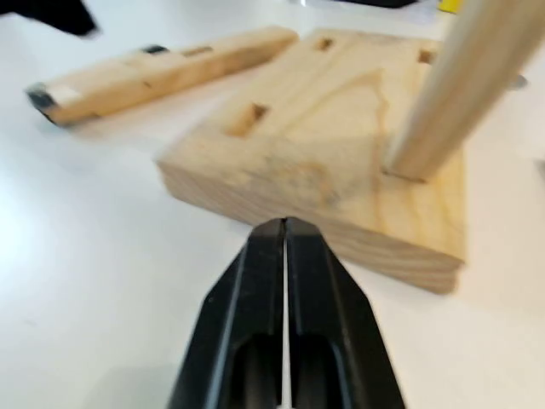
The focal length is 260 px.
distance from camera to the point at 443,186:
5 in
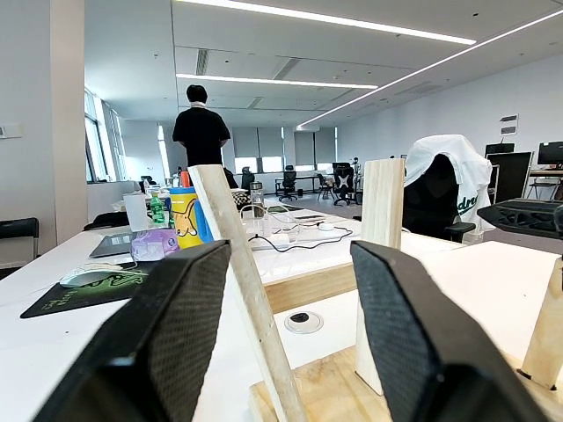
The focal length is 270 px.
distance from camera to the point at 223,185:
7 in
